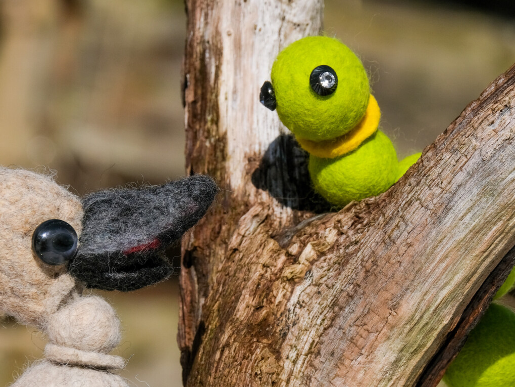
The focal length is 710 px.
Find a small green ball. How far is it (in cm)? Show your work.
Location: (308, 101)
Edge pixels: (302, 39), (335, 137)
Size in the image = √((335 − 302)² + (137 − 39)²) = 103 px
True size ≈ 2.6 cm
Distance from the camera = focal length × true size ÷ size in the image = 710 × 2.6 ÷ 103 = 17.9 cm
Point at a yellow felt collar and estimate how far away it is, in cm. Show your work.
Location: (348, 137)
Edge pixels: (310, 154), (380, 115)
Size in the image = √((380 − 310)² + (154 − 115)²) = 80 px
True size ≈ 2.1 cm
Distance from the camera = focal length × true size ÷ size in the image = 710 × 2.1 ÷ 80 = 18.6 cm
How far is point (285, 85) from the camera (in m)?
0.178
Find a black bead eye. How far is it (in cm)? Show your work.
Location: (55, 242)
Edge pixels: (40, 223), (69, 259)
Size in the image = √((69 − 40)² + (259 − 223)²) = 46 px
True size ≈ 1.0 cm
Distance from the camera = focal length × true size ÷ size in the image = 710 × 1.0 ÷ 46 = 15.4 cm
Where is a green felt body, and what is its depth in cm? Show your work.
Location: (359, 171)
Edge pixels: (314, 185), (419, 154)
Size in the image = √((419 − 314)² + (185 − 154)²) = 109 px
True size ≈ 3.0 cm
Distance from the camera = focal length × true size ÷ size in the image = 710 × 3.0 ÷ 109 = 19.5 cm
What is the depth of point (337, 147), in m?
0.190
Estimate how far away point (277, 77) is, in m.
0.180
